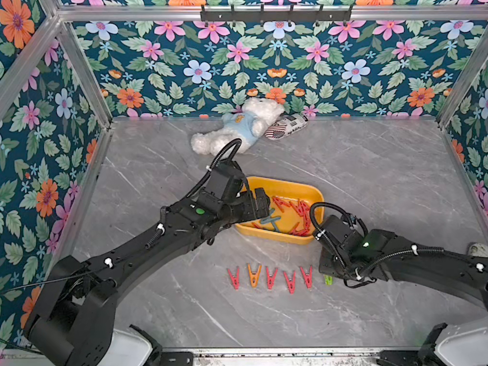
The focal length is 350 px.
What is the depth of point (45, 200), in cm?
94.5
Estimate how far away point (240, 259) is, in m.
0.917
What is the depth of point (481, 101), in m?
1.074
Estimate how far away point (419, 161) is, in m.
1.114
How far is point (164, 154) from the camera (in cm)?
113.6
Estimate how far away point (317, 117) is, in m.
1.261
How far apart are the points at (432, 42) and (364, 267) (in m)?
0.744
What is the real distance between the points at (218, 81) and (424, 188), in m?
0.715
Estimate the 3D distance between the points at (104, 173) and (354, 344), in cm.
83.6
